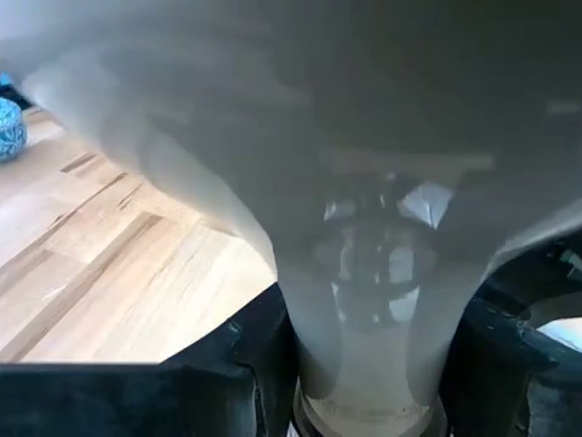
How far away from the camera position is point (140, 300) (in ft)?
0.830

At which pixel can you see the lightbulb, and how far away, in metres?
(324, 158), 0.053 metres

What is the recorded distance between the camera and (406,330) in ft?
0.221

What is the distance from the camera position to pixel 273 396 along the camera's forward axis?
0.236 ft

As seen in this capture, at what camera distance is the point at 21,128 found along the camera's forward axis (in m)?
0.331

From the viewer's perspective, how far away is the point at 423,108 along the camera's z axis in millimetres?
47

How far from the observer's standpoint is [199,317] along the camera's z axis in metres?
0.252

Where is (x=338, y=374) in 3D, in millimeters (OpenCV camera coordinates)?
(9, 30, 76)

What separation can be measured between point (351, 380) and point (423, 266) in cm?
3.0

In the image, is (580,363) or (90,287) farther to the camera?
(90,287)

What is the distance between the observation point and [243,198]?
0.199 feet

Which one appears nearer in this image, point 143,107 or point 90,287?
point 143,107

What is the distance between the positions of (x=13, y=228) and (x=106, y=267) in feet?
0.235

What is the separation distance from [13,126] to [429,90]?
0.364 meters

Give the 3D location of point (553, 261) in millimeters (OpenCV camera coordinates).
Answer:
(109, 18, 155)

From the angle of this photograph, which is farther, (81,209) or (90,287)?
(81,209)

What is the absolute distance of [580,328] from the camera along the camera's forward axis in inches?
12.15

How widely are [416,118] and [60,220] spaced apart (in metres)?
0.305
